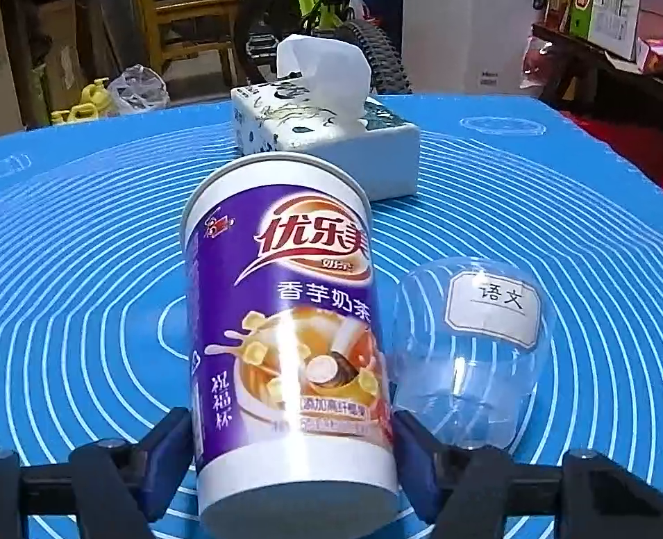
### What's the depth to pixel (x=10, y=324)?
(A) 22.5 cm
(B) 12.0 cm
A

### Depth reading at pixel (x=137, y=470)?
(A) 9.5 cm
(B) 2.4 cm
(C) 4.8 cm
A

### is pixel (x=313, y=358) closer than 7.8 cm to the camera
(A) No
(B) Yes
A

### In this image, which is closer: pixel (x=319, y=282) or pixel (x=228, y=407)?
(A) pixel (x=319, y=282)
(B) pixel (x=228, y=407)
B

